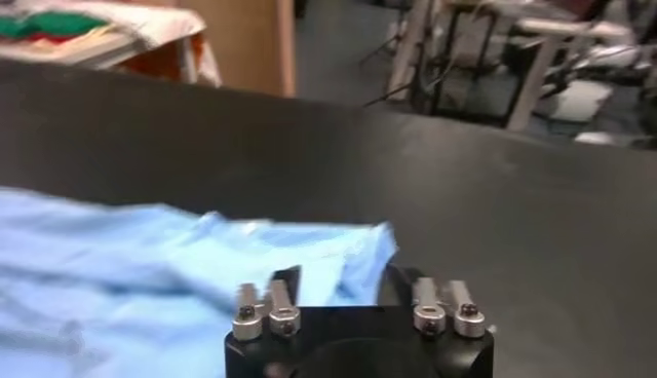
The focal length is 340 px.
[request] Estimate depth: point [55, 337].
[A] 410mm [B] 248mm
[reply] B
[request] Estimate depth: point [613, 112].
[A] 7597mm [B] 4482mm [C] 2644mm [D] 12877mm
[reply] C
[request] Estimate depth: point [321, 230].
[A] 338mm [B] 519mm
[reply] A
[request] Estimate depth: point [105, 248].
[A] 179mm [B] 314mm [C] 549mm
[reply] B
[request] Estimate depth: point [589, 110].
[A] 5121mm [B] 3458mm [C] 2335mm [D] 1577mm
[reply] C
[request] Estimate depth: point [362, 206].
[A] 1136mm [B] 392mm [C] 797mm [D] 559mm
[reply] B
